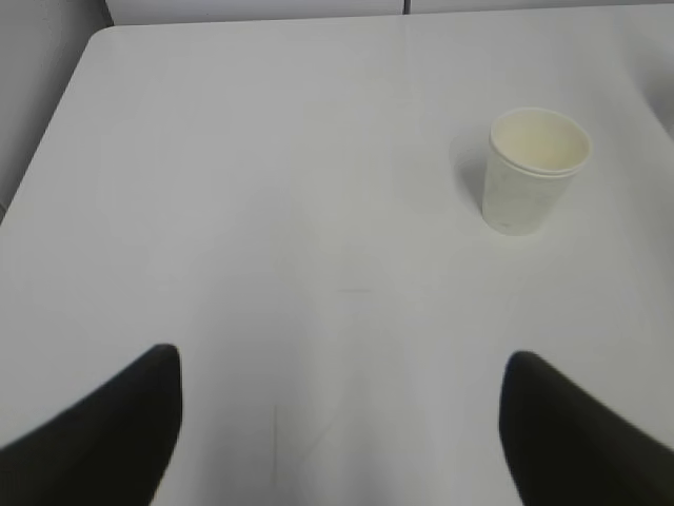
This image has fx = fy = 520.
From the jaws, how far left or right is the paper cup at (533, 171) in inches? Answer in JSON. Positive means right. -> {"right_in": 5}
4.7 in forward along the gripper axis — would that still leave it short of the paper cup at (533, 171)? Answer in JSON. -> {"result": true}
